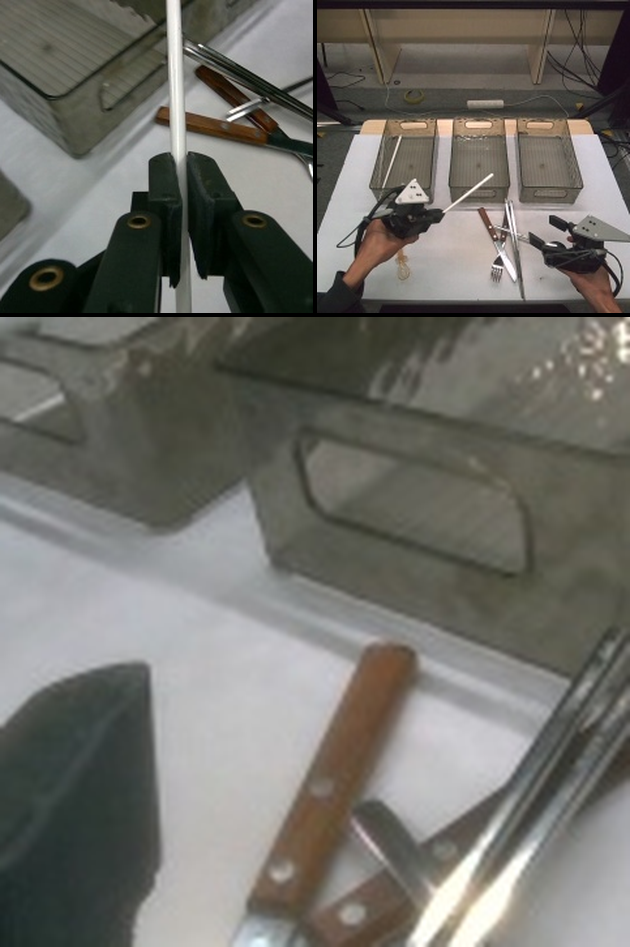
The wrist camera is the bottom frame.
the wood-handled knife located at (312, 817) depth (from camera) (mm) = 244
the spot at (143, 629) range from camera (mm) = 341
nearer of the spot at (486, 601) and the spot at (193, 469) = spot at (486, 601)
